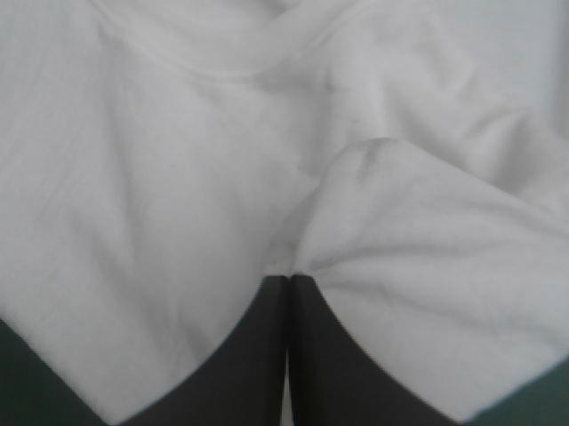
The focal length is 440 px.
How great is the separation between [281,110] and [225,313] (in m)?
0.096

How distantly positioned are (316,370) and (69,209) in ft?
0.593

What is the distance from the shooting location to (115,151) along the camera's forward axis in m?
0.212

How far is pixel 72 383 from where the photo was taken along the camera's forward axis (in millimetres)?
213

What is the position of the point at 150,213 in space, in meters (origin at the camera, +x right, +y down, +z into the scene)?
(-0.062, 0.010, 0.206)

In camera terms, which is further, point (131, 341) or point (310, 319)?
point (131, 341)

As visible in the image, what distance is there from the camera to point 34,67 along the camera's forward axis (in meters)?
0.222

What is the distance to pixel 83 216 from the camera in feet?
0.705

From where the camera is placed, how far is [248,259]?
0.197 m

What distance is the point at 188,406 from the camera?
0.207 ft

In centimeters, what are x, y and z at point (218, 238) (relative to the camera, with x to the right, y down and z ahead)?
(-3.0, 2.1, 20.0)

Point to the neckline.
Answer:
[222, 76]

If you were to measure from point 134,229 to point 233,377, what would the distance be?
0.494 feet

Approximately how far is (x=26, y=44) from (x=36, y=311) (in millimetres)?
133

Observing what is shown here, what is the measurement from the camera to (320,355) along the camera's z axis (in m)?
0.080

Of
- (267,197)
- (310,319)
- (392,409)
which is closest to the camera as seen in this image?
(392,409)

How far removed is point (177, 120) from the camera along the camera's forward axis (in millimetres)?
206
